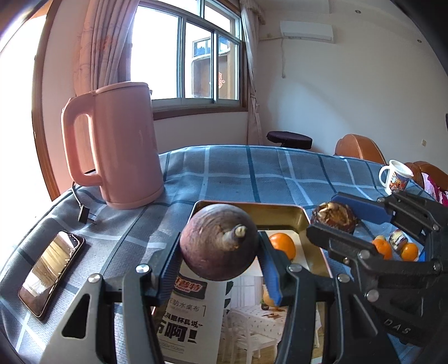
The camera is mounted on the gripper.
- Determine whether the gold-walled tray at pixel (269, 208) is located at a distance greater than 30 cm from the camera. Yes or no?
- No
- Determine whether the pink kettle at pixel (117, 145) is located at a distance greater than 20 cm from the camera. Yes or no?
- Yes
- Determine whether the big round purple-brown fruit at pixel (218, 242) is located at a distance greater than 5 cm from the camera. Yes or no?
- Yes
